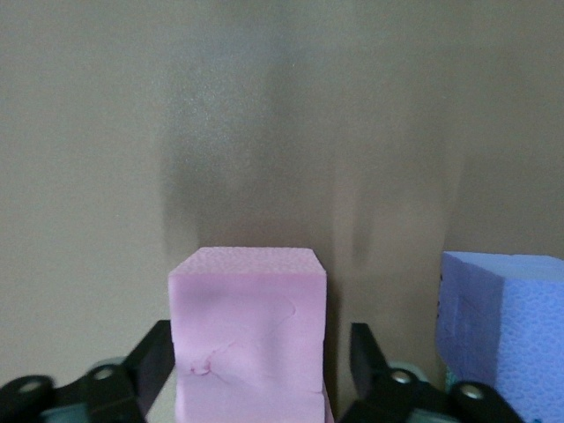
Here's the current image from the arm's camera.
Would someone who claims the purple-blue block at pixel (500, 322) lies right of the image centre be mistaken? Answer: No.
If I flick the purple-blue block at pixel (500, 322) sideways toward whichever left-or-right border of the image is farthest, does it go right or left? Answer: Left.
